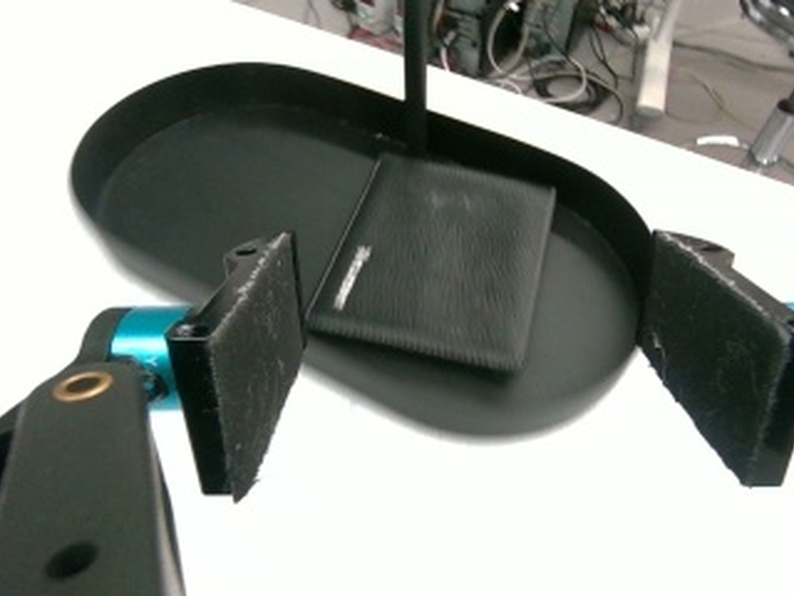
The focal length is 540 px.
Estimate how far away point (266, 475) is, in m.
0.200
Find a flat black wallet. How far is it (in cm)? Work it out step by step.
Pixel: (442, 261)
Opposite edges: (345, 239), (538, 282)
Span in pixels = sqrt((538 - 345)^2 + (282 - 239)^2) = 198 px
Physical span ≈ 9.1 cm
Depth = focal length * physical span / span in pixels = 540 * 9.1 / 198 = 24.8 cm
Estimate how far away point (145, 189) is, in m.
0.287
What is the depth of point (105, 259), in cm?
26.0
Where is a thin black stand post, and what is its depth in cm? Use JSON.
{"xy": [413, 75], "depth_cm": 26.4}
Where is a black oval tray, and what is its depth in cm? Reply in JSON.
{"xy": [152, 125], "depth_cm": 30.9}
